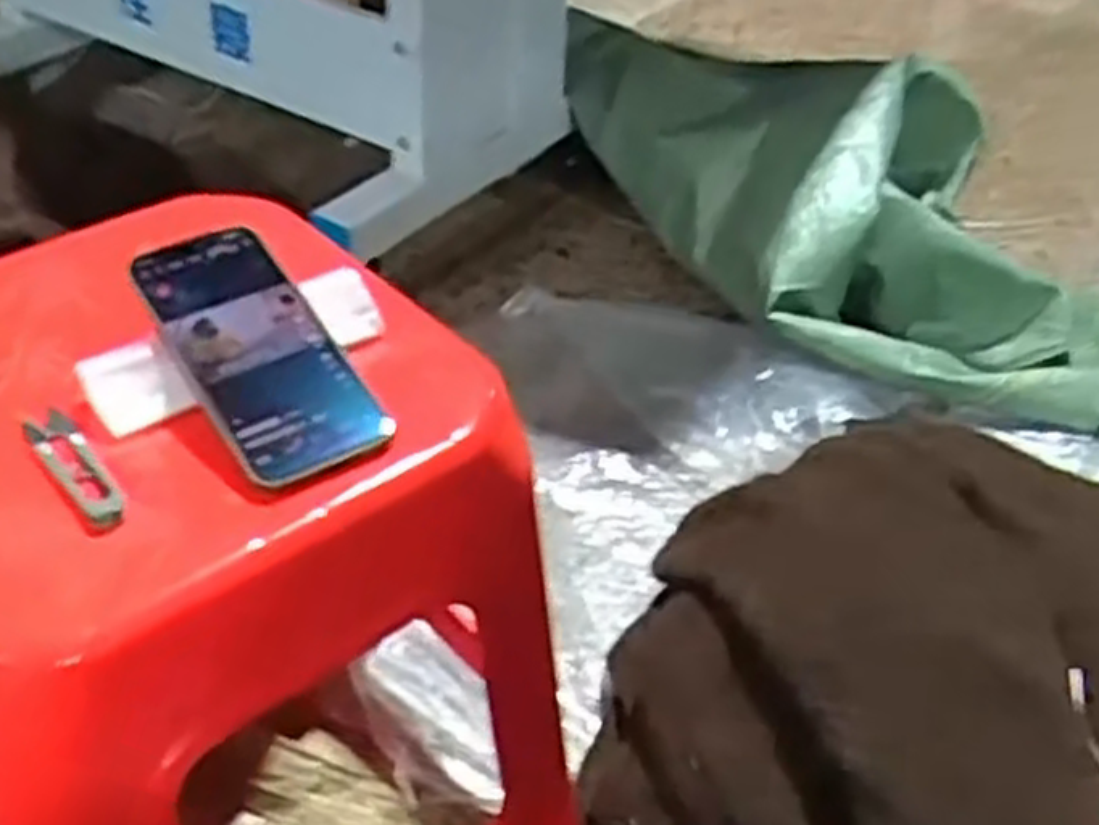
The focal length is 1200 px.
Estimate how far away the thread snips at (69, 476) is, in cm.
56.5
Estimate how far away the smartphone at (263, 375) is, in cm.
59.7
